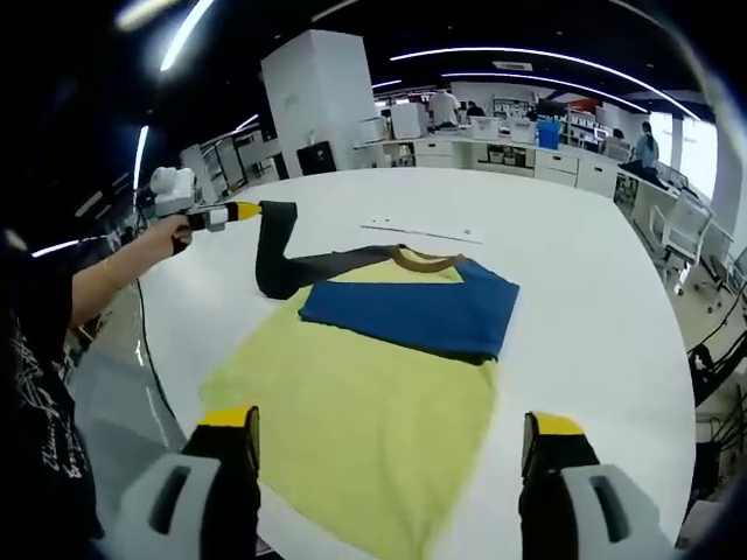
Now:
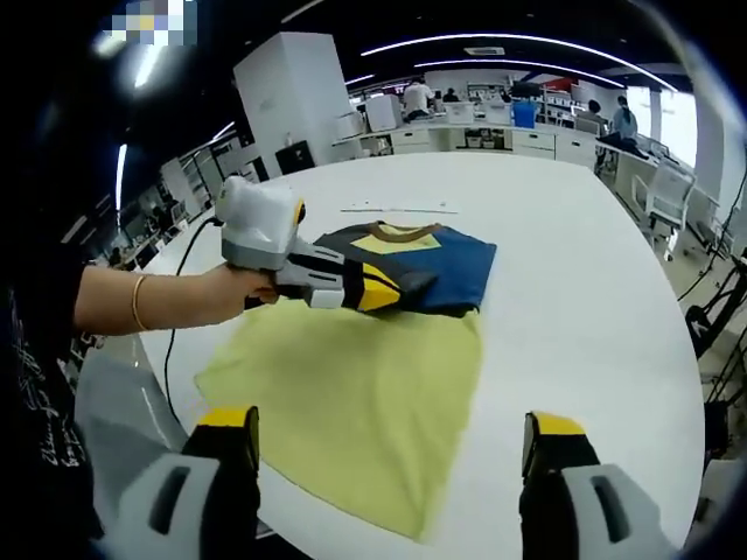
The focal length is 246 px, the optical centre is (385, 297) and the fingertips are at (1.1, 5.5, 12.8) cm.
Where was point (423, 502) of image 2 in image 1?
[421, 540]
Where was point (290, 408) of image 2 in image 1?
[294, 433]
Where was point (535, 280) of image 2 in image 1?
[553, 328]
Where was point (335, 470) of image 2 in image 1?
[337, 501]
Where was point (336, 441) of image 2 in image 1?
[340, 473]
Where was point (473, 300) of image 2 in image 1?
[492, 349]
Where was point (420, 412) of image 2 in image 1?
[427, 455]
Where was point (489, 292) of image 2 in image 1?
[508, 338]
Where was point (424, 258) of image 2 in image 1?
[445, 294]
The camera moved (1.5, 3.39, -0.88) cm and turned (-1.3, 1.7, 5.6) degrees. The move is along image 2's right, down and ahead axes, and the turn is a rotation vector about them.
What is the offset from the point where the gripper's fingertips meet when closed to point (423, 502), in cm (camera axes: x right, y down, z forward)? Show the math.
In image 1: (421, 540)
Lens distortion: too large to triangulate
Depth ≈ 14.4 cm
Right of the camera ≈ 3.0 cm
Down from the camera ≈ 16.2 cm
Offset = (right, down, depth) - fingertips = (3.0, 16.2, 14.4) - (1.1, 5.5, 12.8) = (1.9, 10.7, 1.6) cm
Between the fingers? no
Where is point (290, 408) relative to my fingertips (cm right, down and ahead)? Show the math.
In image 1: (294, 433)
Lens distortion: too large to triangulate
Depth ≈ 23.1 cm
Right of the camera ≈ -10.2 cm
Down from the camera ≈ 11.9 cm
Offset = (right, down, depth) - fingertips = (-10.2, 11.9, 23.1) - (1.1, 5.5, 12.8) = (-11.3, 6.4, 10.3) cm
Between the fingers? no
